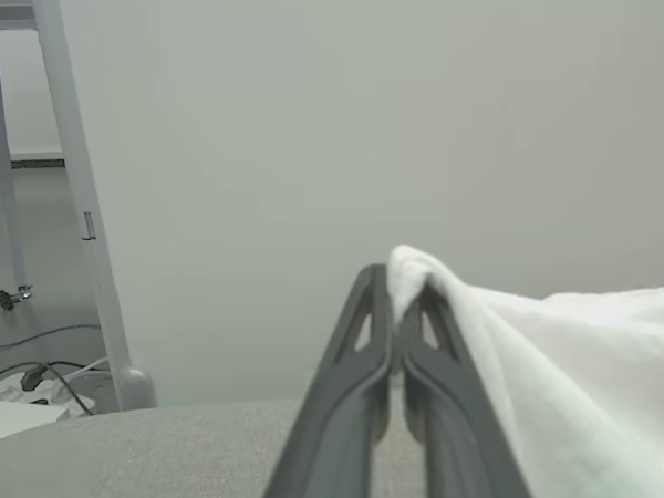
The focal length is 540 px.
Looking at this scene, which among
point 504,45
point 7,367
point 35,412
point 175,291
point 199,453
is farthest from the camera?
point 7,367

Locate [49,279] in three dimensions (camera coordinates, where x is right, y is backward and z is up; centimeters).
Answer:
(-82.8, -165.3, -8.8)

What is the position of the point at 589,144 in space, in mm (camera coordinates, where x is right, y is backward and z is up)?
(284, -572, 116)

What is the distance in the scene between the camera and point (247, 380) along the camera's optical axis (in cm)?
72.9

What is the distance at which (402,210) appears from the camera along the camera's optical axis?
0.619 meters

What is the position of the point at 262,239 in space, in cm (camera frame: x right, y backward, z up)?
(-8.0, -64.9, 1.2)

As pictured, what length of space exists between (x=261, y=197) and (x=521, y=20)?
13.23 inches

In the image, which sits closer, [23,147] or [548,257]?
[548,257]

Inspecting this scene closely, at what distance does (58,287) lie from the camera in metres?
1.588

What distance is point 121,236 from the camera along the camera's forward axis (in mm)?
662

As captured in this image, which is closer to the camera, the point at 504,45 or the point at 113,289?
the point at 504,45

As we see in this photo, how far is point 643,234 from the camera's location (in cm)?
60.6

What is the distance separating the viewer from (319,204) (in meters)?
0.625

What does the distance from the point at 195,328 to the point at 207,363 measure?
55 mm

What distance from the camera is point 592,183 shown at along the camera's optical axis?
0.588 metres

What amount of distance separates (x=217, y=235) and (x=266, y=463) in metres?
0.323

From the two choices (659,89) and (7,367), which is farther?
(7,367)

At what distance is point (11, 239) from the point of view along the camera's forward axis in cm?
158.1

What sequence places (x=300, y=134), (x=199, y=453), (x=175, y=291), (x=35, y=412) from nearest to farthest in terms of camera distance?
(x=199, y=453), (x=300, y=134), (x=175, y=291), (x=35, y=412)

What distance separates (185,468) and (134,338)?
36.0 centimetres

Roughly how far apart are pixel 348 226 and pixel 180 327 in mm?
256

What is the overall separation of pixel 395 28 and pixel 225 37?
17.6 cm

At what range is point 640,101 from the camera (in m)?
0.550
